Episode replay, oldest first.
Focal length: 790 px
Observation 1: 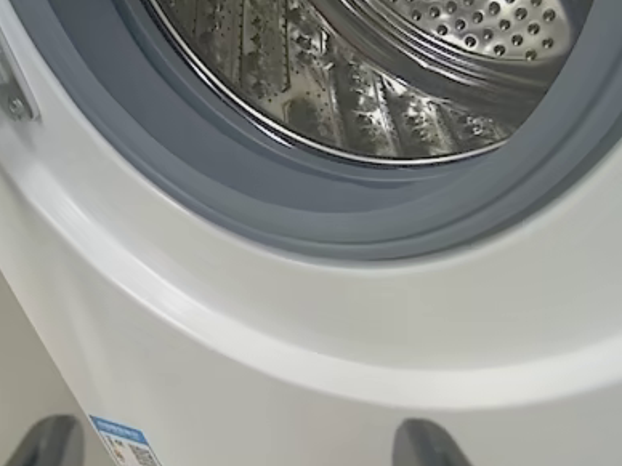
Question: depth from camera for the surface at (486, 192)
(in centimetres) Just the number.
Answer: 33.6

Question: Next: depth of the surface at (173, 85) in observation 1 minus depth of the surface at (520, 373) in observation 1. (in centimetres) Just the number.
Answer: 7.6

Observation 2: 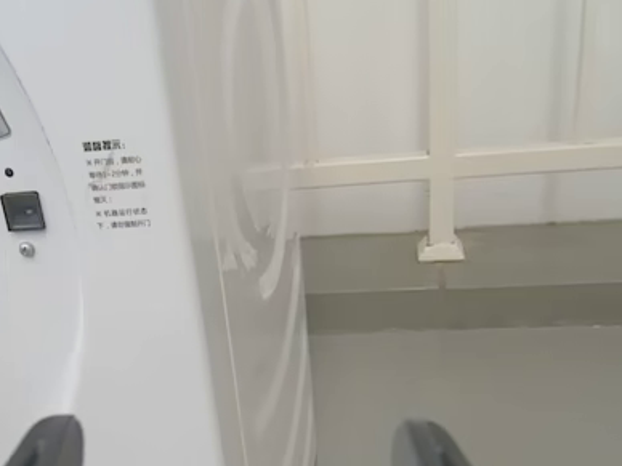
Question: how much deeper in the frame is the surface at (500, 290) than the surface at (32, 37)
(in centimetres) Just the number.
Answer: 83.3

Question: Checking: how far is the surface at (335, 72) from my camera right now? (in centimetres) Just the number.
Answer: 122.2

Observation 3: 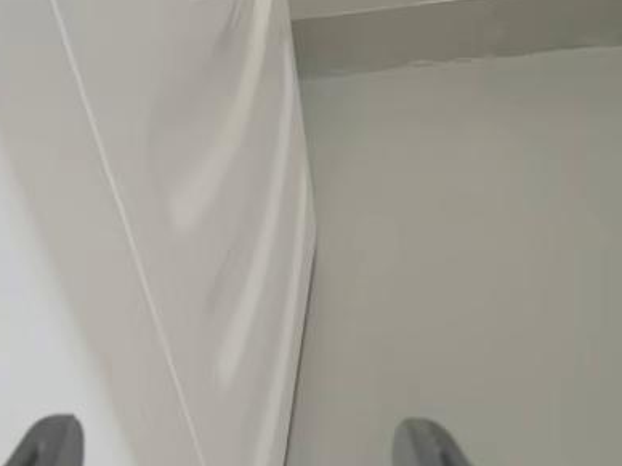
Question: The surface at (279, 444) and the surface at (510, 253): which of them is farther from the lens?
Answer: surface at (510, 253)

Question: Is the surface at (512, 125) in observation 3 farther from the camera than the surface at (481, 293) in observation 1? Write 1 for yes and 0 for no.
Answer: 1

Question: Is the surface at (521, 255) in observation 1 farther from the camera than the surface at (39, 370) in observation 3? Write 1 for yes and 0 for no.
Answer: 1

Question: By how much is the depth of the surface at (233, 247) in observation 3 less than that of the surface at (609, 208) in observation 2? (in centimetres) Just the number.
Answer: 98.8

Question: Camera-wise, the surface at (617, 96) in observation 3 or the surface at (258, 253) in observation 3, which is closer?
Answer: surface at (258, 253) in observation 3

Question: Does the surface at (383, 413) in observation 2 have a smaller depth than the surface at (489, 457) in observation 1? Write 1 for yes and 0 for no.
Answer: 0

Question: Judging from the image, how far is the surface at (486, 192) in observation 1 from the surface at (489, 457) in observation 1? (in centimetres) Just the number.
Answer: 14.0

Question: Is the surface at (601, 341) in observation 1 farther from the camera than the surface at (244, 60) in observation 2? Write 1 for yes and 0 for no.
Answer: 0

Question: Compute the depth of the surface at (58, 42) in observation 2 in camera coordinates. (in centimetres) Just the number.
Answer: 36.2

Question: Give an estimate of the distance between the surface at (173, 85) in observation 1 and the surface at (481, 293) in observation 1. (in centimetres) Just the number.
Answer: 20.6

